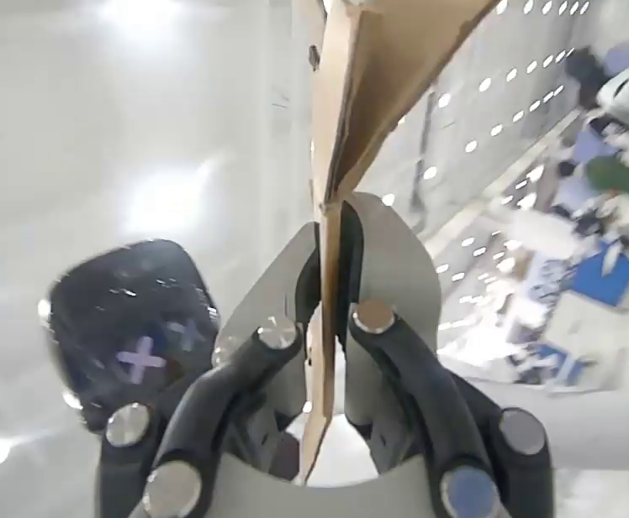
Prompt: Would the spot at (395, 157) be farther from the viewpoint than the spot at (609, 275)?
Response: Yes.

Prompt: Which is more close to camera, the spot at (552, 100) or the spot at (79, 201)?
Response: The spot at (79, 201).

Prompt: Find the distance between the spot at (171, 36) and the camera.
Response: Around 3.21 meters.

Prompt: Camera distance of the spot at (87, 59)?
Response: Around 2.97 meters.

Prompt: What's the distance from my viewpoint to the spot at (57, 213)?
Response: Around 3.19 meters.

